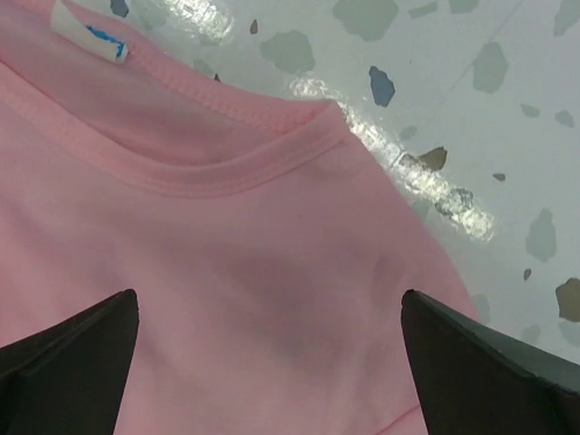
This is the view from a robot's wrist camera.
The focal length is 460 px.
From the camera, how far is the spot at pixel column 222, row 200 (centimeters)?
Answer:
19.5
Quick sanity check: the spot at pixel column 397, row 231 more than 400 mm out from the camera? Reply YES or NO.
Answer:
NO
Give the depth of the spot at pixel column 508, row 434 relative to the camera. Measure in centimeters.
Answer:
8.1
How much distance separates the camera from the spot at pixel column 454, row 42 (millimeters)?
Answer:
182
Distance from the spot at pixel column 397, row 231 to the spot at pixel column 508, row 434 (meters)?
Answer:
0.121
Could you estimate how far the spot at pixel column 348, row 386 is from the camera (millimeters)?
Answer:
212
